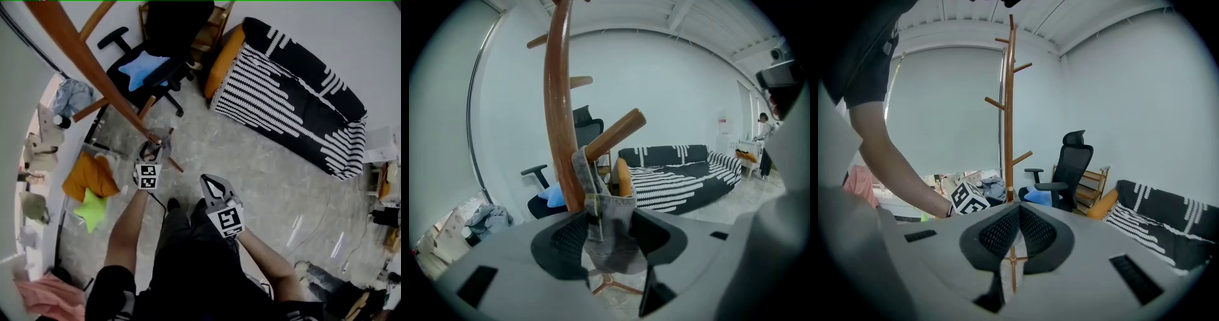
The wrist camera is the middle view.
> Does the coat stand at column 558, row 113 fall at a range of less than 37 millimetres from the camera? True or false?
false
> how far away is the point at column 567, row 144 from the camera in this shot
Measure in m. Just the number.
0.095
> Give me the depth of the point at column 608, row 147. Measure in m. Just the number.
0.088
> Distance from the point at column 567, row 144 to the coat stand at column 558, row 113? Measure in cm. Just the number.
3.3
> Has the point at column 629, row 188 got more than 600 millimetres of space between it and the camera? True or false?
true
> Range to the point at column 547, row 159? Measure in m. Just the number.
1.033
